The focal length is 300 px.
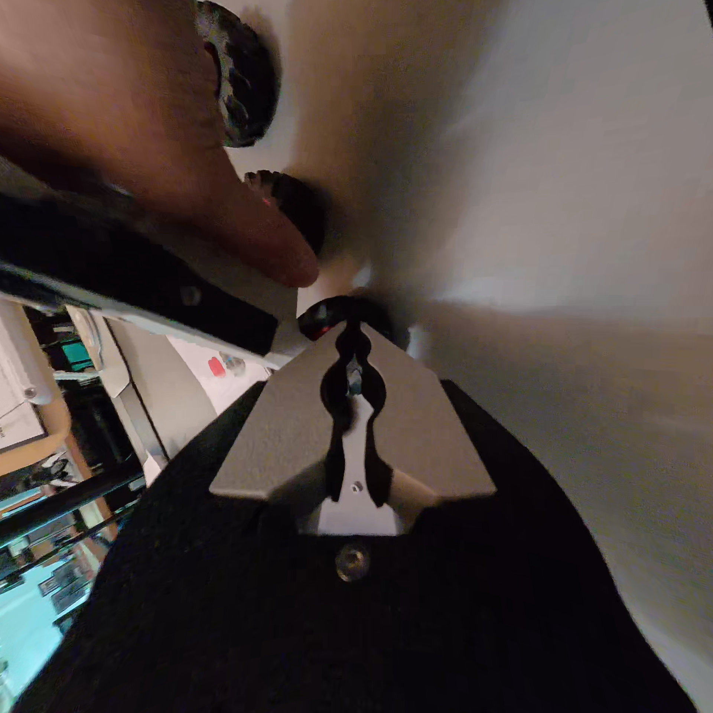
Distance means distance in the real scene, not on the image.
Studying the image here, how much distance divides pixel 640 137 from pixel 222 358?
0.277m

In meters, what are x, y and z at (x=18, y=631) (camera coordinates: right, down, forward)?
(-4.196, 3.416, 3.716)

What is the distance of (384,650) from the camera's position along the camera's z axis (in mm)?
41

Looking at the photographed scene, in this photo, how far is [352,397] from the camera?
19.2 centimetres

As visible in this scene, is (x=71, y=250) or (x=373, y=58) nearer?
(x=71, y=250)

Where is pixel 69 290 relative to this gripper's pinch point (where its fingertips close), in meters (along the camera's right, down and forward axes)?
(-0.057, 0.001, -0.093)

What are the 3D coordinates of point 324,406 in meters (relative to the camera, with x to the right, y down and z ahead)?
(-0.010, 0.015, 0.088)

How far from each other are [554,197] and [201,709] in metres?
0.150

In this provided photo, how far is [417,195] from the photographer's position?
0.436 feet

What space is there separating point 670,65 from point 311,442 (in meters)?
0.143

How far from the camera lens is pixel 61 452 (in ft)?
4.322

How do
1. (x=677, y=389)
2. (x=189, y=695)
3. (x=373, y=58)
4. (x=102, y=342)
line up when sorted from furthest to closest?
(x=102, y=342), (x=373, y=58), (x=677, y=389), (x=189, y=695)

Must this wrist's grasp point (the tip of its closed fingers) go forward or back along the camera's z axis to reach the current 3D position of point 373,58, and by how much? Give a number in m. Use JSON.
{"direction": "back", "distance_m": 0.025}

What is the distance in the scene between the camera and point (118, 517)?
1267 millimetres

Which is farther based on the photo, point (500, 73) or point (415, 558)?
point (500, 73)

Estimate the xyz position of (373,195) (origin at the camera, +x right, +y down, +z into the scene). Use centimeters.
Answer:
(0.8, -7.8, 14.5)

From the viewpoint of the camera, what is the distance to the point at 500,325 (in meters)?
0.128

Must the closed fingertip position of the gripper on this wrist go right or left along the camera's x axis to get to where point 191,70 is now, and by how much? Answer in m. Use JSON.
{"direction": "left", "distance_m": 0.034}

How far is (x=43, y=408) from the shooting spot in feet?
1.187

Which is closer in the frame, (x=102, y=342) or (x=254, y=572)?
(x=254, y=572)

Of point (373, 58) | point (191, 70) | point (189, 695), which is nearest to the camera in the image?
point (189, 695)

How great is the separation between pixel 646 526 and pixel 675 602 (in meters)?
0.034

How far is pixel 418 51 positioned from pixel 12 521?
0.942 m

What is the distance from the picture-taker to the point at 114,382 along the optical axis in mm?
502

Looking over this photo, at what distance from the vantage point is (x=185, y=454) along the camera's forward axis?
7.2 cm

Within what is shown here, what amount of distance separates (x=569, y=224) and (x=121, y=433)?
6.616ft

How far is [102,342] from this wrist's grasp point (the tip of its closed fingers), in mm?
520
